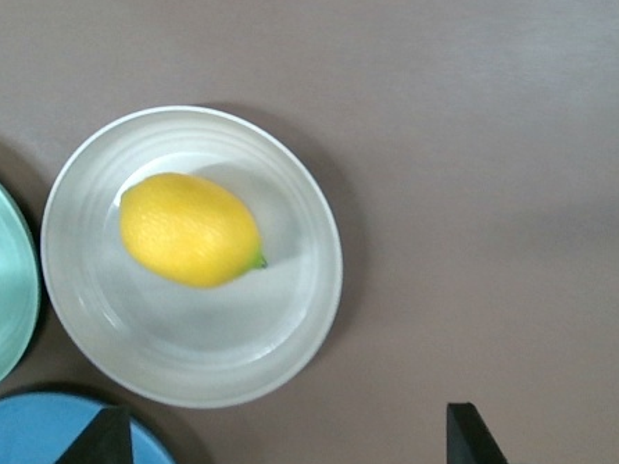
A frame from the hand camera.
The axial distance from the jaws to the lemon is 5.6 in.
The distance from the camera to the blue plate at (11,442) is 15.8 in.
The lateral and vertical move bringing the gripper in line with the blue plate at (11,442) is 8.8 in left and 5.4 in down.
For the fingers to line up with the lemon, the hand should shift 2.5 in left.
Judging by the wrist camera, the tool tip reaches alignment with the lemon by moving up.
